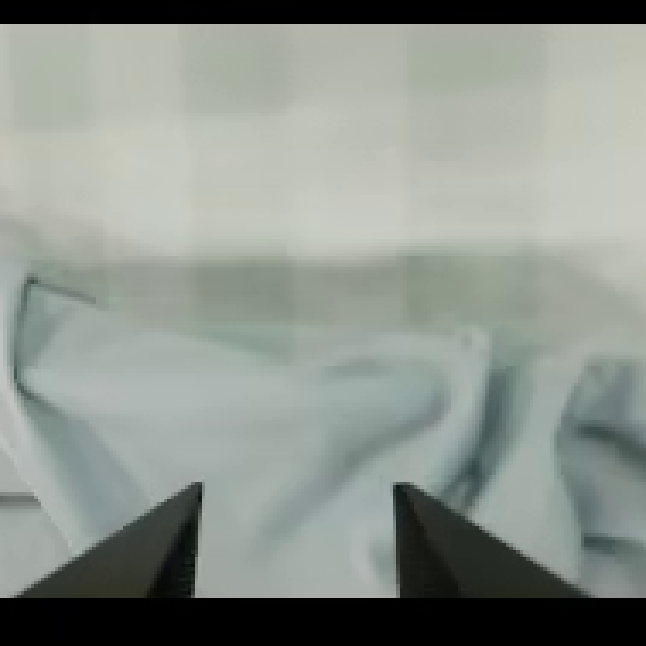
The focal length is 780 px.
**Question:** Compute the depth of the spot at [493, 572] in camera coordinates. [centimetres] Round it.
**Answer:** roughly 14 centimetres

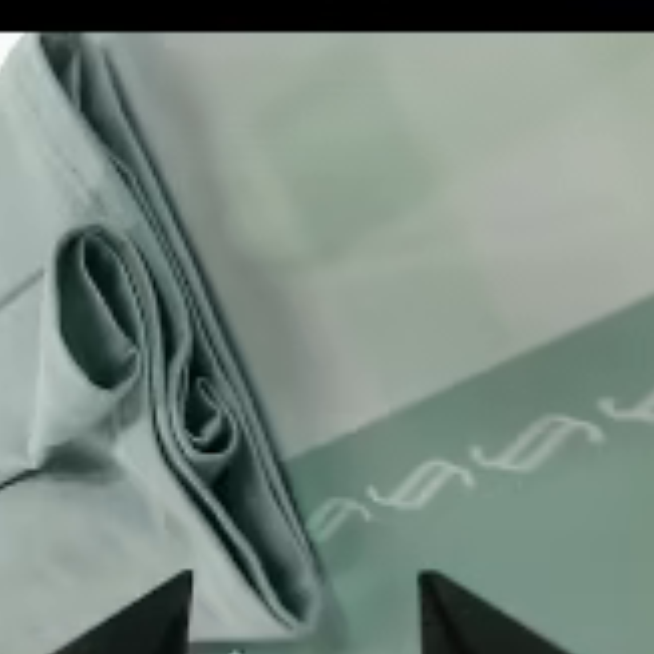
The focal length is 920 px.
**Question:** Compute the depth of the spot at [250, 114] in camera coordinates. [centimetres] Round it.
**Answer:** roughly 25 centimetres

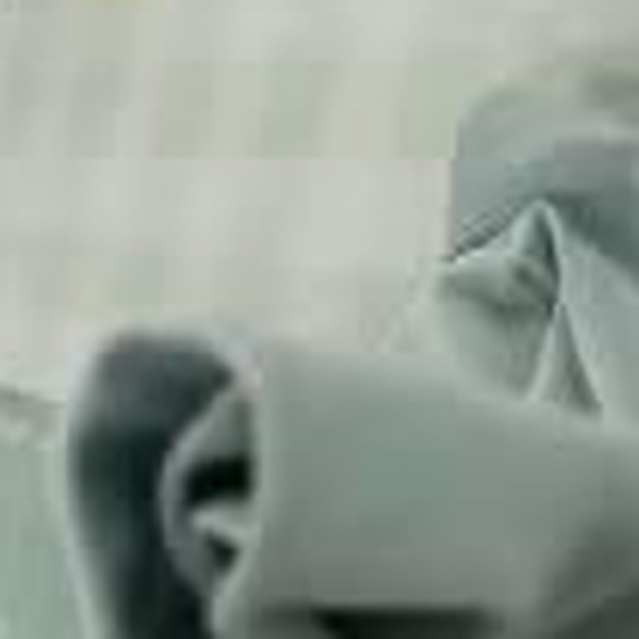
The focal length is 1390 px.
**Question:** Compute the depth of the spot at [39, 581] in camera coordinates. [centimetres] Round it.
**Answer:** roughly 65 centimetres

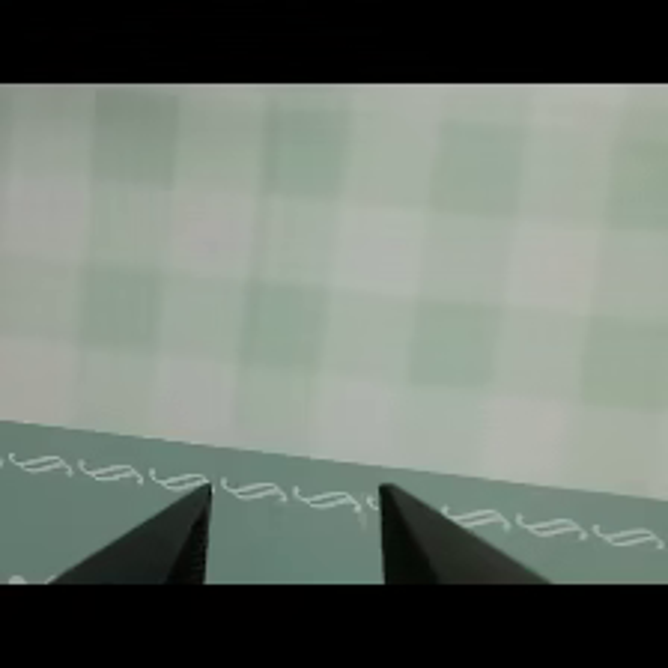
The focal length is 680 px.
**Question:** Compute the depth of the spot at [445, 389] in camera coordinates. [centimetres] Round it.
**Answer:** roughly 33 centimetres

